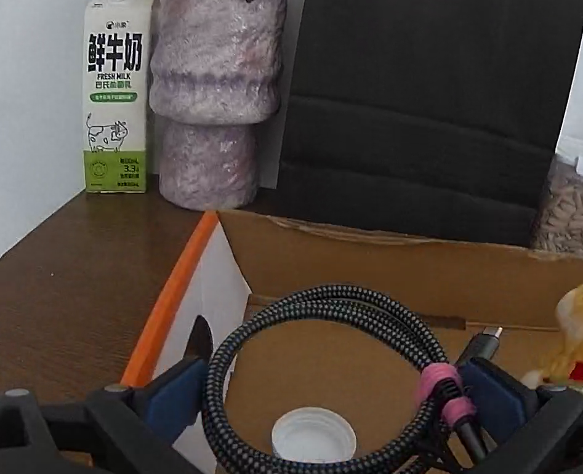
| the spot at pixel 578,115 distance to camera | 0.464m. |
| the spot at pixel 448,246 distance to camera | 0.301m. |
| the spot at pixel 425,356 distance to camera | 0.144m. |
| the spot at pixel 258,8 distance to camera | 0.377m. |
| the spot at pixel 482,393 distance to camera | 0.117m. |
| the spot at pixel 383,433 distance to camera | 0.236m. |
